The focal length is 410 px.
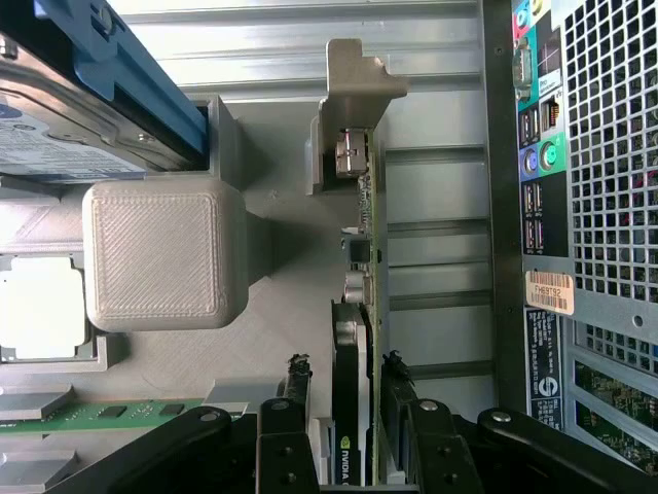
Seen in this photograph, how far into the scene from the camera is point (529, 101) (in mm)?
192

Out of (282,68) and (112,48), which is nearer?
(112,48)

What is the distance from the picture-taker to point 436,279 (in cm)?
22.3

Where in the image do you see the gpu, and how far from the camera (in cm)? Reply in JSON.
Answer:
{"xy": [360, 257], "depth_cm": 14.4}

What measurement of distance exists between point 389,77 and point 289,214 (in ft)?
0.41

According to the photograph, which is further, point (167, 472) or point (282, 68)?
point (282, 68)

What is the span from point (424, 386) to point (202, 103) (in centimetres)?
18.2

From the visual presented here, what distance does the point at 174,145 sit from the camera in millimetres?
145

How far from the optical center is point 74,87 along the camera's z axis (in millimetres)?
87

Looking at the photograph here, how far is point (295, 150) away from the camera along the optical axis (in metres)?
0.21

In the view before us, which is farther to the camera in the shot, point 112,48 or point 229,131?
point 229,131

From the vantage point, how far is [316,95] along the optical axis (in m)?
0.22

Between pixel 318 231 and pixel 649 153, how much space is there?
14.0 cm

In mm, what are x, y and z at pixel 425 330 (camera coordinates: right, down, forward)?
(54, 44, 223)

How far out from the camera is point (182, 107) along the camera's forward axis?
144mm

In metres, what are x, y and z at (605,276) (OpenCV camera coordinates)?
(0.104, 0.009, 0.151)

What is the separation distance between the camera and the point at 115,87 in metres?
0.10

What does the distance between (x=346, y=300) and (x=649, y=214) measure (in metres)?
0.10
